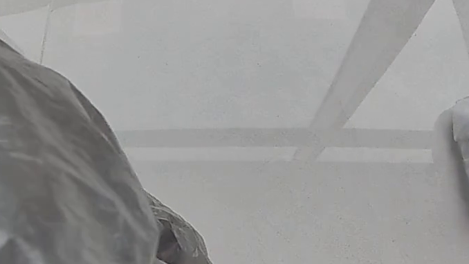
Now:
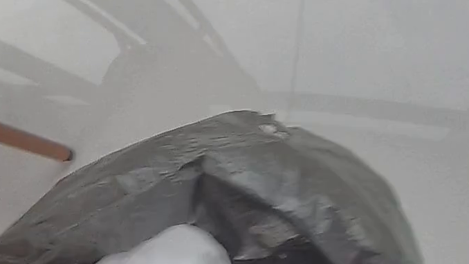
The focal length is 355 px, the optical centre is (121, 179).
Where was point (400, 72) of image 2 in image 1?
[154, 34]
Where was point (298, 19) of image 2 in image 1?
[47, 2]
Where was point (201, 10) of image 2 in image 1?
out of view
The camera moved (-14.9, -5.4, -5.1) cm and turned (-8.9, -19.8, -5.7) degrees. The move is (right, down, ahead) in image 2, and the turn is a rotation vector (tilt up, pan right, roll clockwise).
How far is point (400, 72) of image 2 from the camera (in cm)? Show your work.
Same point in image 1: (154, 34)
Lens distortion: too large to triangulate
Depth ≈ 30.4 cm
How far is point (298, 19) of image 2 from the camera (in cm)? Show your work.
Same point in image 1: (47, 2)
Lens distortion: too large to triangulate
Depth ≈ 37.4 cm
